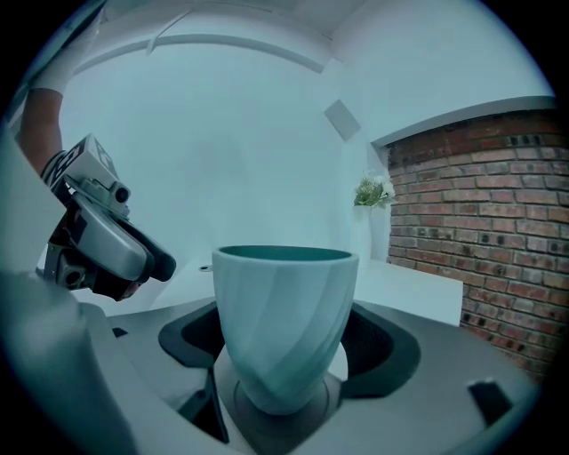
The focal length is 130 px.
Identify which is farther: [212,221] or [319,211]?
[319,211]

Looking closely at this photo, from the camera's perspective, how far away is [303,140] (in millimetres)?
631

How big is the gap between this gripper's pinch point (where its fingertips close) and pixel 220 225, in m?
0.481

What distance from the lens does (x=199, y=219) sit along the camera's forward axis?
1.566 ft

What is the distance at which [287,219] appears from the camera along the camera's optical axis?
61.6 cm

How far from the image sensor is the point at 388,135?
1.692 feet

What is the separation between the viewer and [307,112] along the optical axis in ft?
2.072

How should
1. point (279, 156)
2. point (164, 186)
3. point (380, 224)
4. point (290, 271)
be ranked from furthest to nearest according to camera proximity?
point (380, 224) > point (279, 156) > point (164, 186) > point (290, 271)

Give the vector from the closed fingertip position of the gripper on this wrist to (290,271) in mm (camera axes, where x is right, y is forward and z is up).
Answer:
(9, -53, 35)

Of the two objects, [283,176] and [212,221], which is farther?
[283,176]

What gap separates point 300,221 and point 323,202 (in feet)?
0.558

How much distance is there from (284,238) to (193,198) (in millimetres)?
424

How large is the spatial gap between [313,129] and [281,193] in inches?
17.29

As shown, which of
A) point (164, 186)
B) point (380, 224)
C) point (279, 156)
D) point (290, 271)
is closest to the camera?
point (290, 271)

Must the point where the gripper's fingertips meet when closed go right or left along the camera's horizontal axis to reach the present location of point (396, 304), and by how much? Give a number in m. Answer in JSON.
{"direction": "right", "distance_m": 0.258}

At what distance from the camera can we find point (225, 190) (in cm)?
50.9

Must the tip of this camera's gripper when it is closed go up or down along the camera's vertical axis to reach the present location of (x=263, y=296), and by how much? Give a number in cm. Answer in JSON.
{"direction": "up", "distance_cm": 2.3}

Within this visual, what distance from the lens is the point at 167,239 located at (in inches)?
17.03

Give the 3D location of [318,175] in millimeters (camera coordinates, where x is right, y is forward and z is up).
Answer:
(177, 672, 276)

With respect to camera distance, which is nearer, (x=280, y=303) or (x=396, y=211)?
(x=280, y=303)

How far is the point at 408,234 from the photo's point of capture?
564 mm

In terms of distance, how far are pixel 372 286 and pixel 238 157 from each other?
67.5 cm

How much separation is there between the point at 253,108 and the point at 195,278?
2.486ft

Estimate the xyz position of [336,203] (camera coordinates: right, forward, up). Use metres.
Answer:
(0.288, 0.721, 0.139)

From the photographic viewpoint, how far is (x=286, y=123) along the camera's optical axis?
0.591 metres

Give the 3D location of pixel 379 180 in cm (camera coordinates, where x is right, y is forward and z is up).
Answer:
(33.5, 40.8, 16.8)

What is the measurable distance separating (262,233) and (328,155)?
1.857ft
